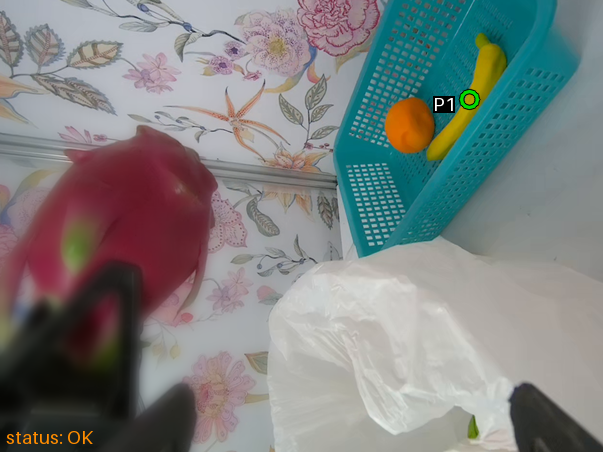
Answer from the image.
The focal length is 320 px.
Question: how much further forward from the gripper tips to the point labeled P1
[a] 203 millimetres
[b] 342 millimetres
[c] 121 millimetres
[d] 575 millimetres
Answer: [b]

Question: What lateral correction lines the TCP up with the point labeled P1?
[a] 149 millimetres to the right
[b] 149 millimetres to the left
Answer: [a]

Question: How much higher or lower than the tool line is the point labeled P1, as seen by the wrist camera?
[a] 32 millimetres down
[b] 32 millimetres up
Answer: [b]

